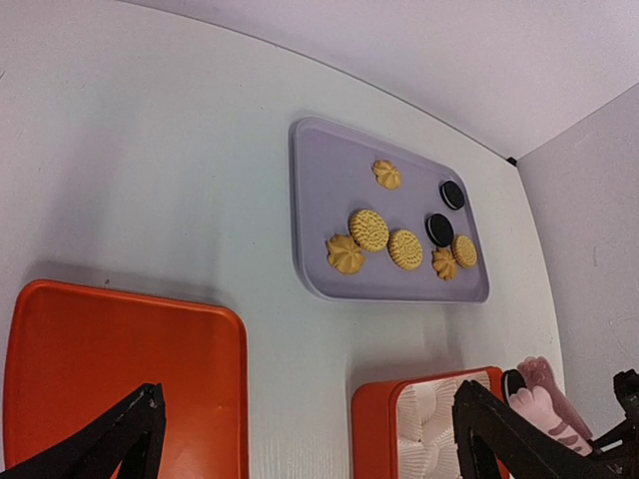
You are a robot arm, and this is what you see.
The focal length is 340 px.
From the camera's view, to sweep the orange lid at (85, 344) away from the gripper, do you sweep to the left?
Answer:
yes
Which image half, left or right, should the arm drop a lid in so it shares a side with the orange lid?
Answer:
left
